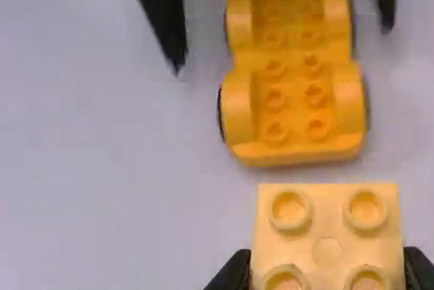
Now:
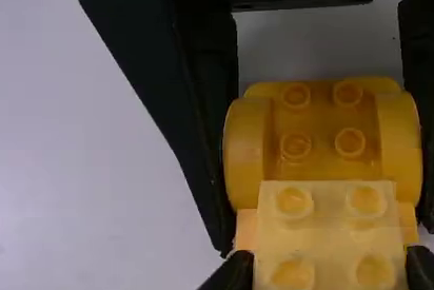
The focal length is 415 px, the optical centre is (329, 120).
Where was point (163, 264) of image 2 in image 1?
[191, 113]
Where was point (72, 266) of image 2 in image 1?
[127, 118]
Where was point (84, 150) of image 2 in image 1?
[134, 55]
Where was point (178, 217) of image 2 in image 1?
[200, 88]
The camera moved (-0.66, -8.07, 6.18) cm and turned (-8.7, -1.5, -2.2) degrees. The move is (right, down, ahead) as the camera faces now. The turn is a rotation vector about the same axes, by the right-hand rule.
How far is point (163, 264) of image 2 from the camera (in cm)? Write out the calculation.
In image 1: (191, 113)
Lens distortion: small
Corrected for the turn = (191, 113) rotated by (8.7, 1.5, 2.2) degrees = (203, 44)
Disparity in y = 44 - 264 = -220 px
Pixels from centre = 44 - 120 = -76 px
Depth = (focal length * move down - pixels from centre * move ahead) / disparity = (415 * (-8.07) - (-76) * 6.18) / (-220) = (-3349.05 - (-469.68)) / (-220) = -2879.37 / (-220) = 13.1 cm
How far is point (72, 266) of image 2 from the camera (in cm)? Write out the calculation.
In image 1: (127, 118)
Lens distortion: too large to triangulate
Depth ≈ 13.2 cm
